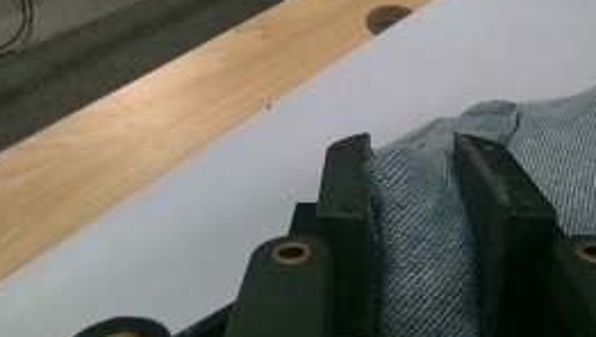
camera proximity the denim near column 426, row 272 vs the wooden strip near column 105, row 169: denim
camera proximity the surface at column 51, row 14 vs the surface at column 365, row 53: surface at column 365, row 53
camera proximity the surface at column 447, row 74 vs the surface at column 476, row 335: surface at column 476, row 335
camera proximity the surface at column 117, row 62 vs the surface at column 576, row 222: surface at column 576, row 222
